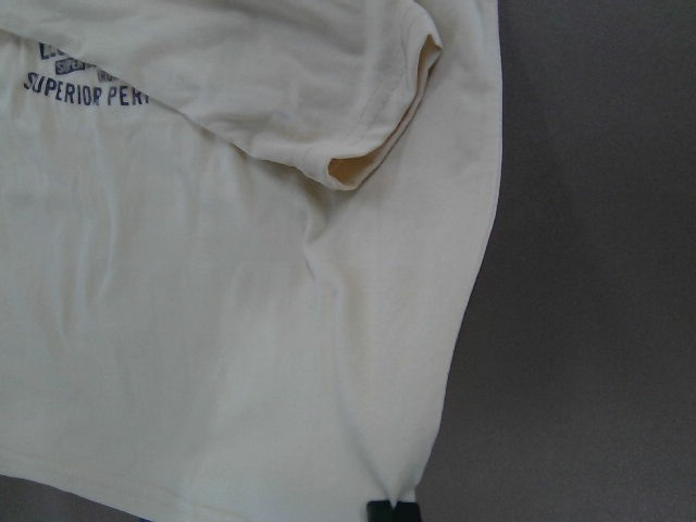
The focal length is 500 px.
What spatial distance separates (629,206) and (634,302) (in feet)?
0.136

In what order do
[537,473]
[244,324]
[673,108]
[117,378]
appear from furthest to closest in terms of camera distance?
[117,378] → [244,324] → [537,473] → [673,108]

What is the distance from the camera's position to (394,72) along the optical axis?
23.0 centimetres

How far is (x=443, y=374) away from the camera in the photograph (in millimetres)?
174

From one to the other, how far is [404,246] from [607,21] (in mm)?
124

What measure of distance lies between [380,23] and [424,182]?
0.246ft

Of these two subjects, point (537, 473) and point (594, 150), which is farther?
point (537, 473)

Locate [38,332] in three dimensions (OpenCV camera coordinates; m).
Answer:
(-0.186, 0.044, 0.300)

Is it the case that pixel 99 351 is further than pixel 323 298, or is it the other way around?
pixel 99 351

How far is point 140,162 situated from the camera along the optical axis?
269 mm

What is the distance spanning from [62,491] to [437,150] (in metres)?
0.301

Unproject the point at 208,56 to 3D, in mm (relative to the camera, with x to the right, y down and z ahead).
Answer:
(-71, -102, 251)

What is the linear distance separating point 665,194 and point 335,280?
144 mm

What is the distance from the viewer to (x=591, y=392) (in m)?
0.223

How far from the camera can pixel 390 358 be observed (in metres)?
0.195

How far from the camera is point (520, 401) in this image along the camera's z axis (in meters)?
0.231

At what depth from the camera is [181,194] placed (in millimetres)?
264

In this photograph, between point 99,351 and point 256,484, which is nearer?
point 256,484

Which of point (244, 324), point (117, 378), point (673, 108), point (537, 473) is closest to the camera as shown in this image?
point (673, 108)

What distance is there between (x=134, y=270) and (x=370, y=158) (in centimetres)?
14.6

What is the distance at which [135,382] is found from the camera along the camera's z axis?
0.284 m

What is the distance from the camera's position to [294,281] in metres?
0.251

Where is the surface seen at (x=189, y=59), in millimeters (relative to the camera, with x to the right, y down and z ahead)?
(-81, -101, 254)
